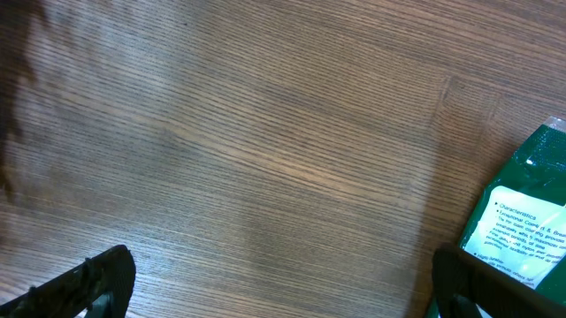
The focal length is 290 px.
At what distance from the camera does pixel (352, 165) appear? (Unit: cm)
It's about 19.2 cm away.
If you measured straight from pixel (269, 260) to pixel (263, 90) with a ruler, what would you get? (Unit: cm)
~11.4 cm
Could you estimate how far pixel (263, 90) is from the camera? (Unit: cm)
Somewhere near 18.4 cm.
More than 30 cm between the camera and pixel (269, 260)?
nope
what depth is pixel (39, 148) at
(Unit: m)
0.182 m or so.
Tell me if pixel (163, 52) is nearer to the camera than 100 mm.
nope
